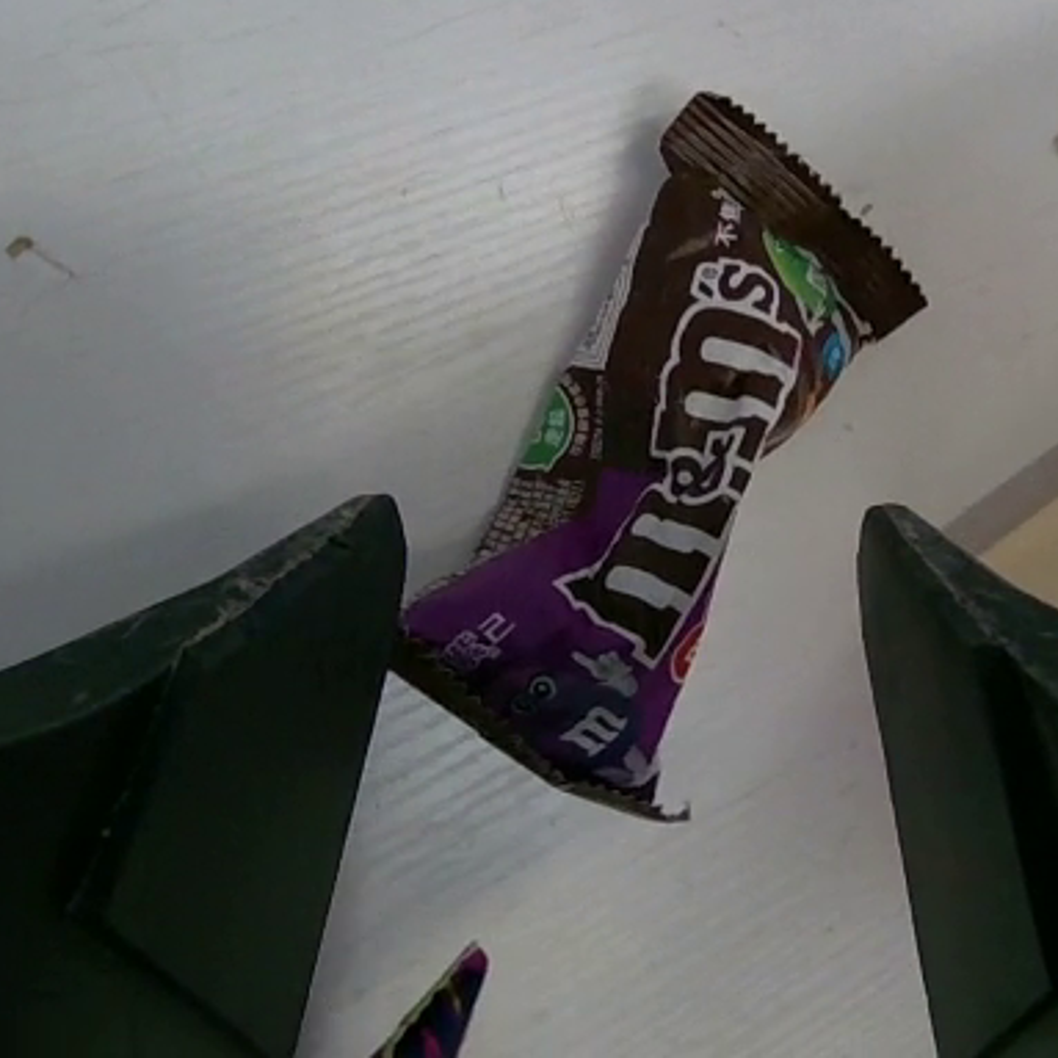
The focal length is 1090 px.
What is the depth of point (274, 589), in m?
0.107
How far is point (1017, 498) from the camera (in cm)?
24.4
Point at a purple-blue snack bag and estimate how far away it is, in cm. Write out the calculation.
Position in the image: (755, 285)
Edges: (515, 755), (825, 182)
Size in pixels = sqrt((825 - 515)**2 + (755 - 182)**2) = 651 px
Physical size ~ 11.2 cm
Depth = focal length * physical size / size in pixels = 1090 * 11.2 / 651 = 18.8 cm
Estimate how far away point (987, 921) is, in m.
0.090
